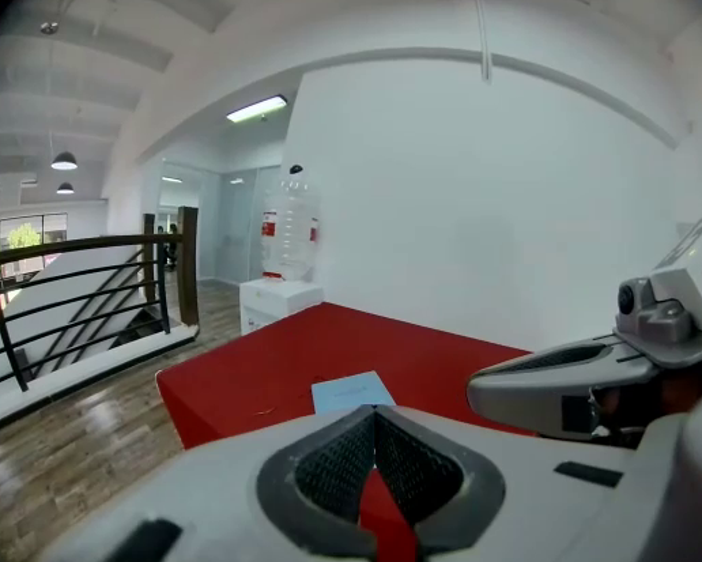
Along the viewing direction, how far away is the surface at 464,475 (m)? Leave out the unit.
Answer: 0.037
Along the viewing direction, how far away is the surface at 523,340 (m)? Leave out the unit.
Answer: 0.703
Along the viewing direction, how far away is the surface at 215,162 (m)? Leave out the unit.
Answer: 3.889
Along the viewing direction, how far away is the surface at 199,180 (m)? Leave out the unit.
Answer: 3.839
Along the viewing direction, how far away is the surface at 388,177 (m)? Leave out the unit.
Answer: 0.891
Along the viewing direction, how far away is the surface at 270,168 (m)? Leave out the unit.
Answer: 3.558
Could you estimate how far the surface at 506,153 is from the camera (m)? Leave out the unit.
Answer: 0.681
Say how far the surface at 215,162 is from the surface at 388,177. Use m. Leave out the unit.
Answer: 4.848
